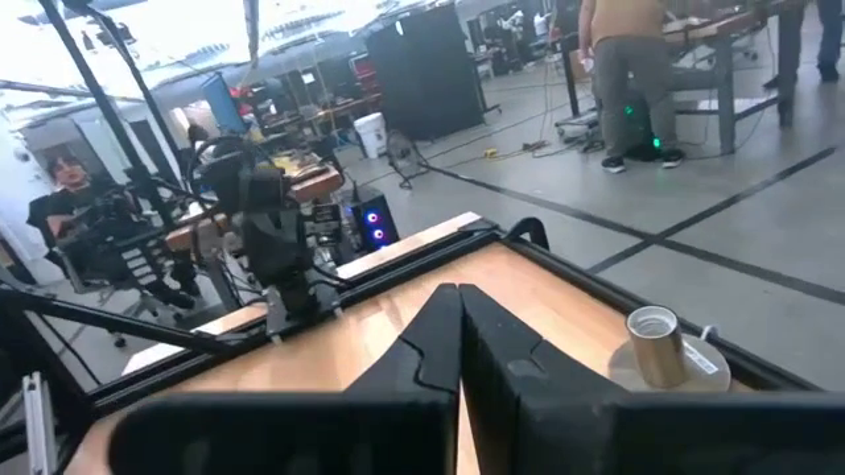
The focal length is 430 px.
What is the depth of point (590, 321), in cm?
51.4
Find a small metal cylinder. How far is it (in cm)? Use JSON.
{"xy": [652, 321], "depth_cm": 36.3}
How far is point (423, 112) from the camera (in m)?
4.826
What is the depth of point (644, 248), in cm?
208.6
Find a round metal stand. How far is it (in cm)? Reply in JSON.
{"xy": [708, 371], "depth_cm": 36.8}
